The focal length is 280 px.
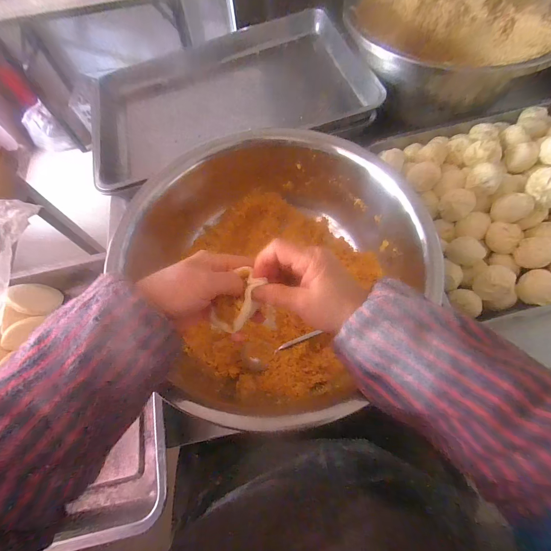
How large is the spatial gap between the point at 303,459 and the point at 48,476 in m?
0.288

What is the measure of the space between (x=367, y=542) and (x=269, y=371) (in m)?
0.223

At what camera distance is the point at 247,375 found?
1.335ft

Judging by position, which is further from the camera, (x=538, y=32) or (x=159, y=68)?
(x=159, y=68)

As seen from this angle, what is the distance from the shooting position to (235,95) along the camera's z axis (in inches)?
26.58

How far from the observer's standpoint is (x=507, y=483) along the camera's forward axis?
0.215m

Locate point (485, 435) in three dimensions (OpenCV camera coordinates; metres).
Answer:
(0.162, 0.123, 0.215)

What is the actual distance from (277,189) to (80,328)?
1.283ft

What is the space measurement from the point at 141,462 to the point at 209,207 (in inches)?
15.80

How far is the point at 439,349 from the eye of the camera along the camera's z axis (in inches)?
9.14

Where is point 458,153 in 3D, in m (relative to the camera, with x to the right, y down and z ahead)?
(0.330, -0.221, 0.506)

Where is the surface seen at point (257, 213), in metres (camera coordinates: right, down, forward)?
(-0.034, -0.117, 0.532)

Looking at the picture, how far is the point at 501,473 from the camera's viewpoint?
21.7 cm

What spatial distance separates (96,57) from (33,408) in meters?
2.033

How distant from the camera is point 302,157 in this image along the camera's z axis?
463 millimetres

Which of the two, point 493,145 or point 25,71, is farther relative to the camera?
point 25,71

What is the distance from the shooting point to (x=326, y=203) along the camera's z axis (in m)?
0.503

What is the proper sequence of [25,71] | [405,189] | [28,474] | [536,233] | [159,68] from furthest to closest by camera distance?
[25,71], [159,68], [536,233], [405,189], [28,474]

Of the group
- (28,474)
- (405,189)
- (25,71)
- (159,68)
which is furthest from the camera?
(25,71)

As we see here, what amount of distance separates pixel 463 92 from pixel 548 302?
41.7cm

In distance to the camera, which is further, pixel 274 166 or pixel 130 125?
pixel 130 125

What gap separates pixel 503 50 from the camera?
1.772ft

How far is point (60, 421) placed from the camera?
0.660ft
